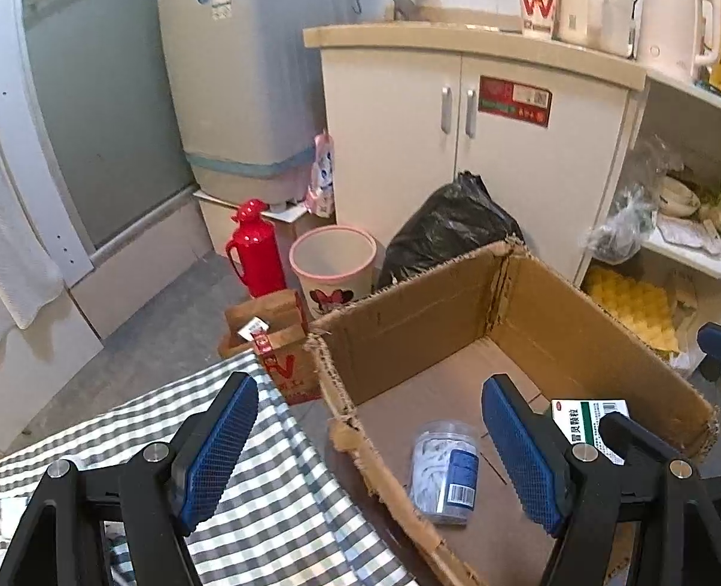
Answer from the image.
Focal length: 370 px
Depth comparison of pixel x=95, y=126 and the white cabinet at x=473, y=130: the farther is pixel x=95, y=126.
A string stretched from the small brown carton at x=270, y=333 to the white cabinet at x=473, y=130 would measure 24.2 inches.
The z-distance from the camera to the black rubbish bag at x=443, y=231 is 29.7 inches.
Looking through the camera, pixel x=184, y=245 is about 51.0 inches away.
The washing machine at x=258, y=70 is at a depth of 29.6 inches.
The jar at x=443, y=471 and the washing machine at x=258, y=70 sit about 35.1 inches from each other.
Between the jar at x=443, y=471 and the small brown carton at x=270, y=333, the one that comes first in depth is the jar.
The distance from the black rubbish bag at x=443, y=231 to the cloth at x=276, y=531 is 25.4 inches.
